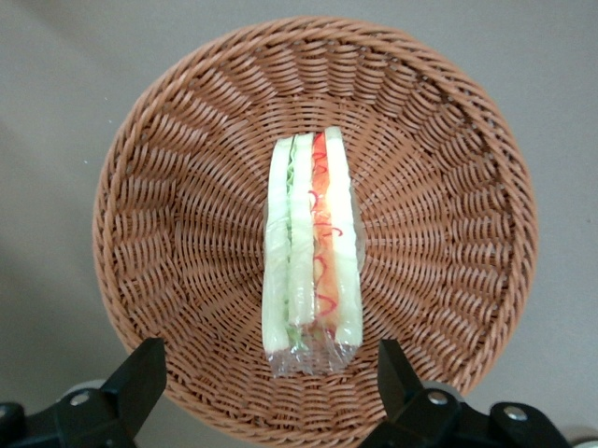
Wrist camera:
<question>The sandwich seen at (312,251) is how far from the point at (551,173)?</question>
<answer>Measured point to point, the point at (551,173) and the sandwich seen at (312,251) are 8.6 inches apart.</answer>
<question>The point at (330,219) or the point at (72,25), which one's closer?</question>
<answer>For the point at (72,25) versus the point at (330,219), closer to the camera is the point at (330,219).</answer>
<question>Tell me the distance from the viewpoint to the sandwich seen at (312,251).</question>
<answer>Looking through the camera, the sandwich seen at (312,251) is about 7.4 inches away.</answer>
